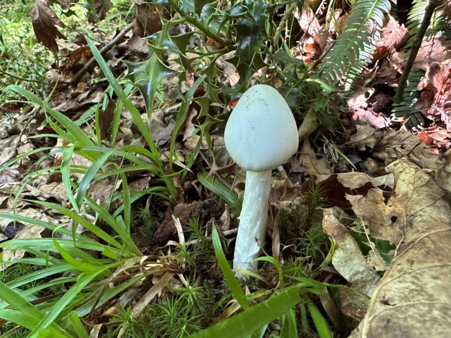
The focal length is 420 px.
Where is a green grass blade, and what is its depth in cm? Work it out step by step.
Pixel: (123, 97)
Endpoints: (86, 37), (156, 154)
Apparent span = √((156 − 86)² + (154 − 37)²) = 136 px
Physical span ≈ 9.7 cm
Depth = focal length × physical span ÷ apparent span = 420 × 9.7 ÷ 136 = 30.0 cm
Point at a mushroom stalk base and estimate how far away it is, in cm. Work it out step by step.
Pixel: (252, 220)
Endpoints: (238, 275), (262, 171)
Apparent span = √((262 − 238)² + (275 − 171)²) = 107 px
Physical span ≈ 6.6 cm
Depth = focal length × physical span ÷ apparent span = 420 × 6.6 ÷ 107 = 25.9 cm
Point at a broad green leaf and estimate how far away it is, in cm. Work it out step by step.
Pixel: (253, 317)
Endpoints: (193, 337), (299, 297)
Apparent span = √((299 − 193)² + (337 − 297)²) = 113 px
Physical span ≈ 5.2 cm
Depth = focal length × physical span ÷ apparent span = 420 × 5.2 ÷ 113 = 19.3 cm
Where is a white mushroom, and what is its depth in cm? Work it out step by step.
Pixel: (258, 157)
Endpoints: (247, 268), (265, 86)
Apparent span = √((265 − 247)² + (268 − 86)²) = 183 px
Physical span ≈ 9.7 cm
Depth = focal length × physical span ÷ apparent span = 420 × 9.7 ÷ 183 = 22.3 cm
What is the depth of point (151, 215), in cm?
32.5
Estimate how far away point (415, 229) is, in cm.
21.5
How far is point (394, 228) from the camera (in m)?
0.224
